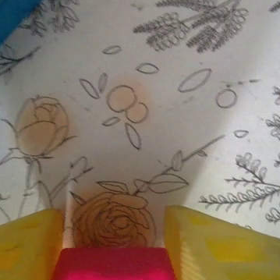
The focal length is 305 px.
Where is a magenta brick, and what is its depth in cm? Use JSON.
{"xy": [113, 272], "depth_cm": 7.9}
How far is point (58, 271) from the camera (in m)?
0.080
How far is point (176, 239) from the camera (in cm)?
7.9
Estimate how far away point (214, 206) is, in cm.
9.5
